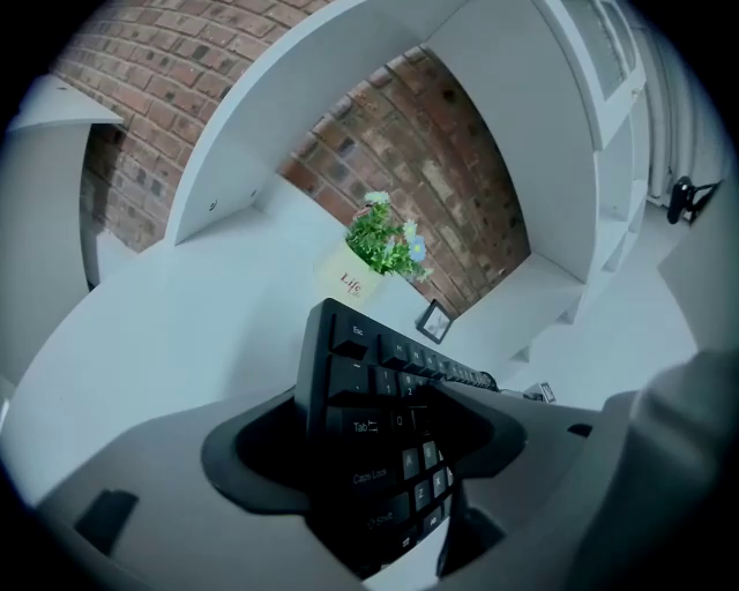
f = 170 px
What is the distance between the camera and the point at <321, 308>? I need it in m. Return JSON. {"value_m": 0.097}
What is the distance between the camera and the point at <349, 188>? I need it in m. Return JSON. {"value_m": 0.370}
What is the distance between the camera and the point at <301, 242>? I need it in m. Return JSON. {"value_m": 0.337}
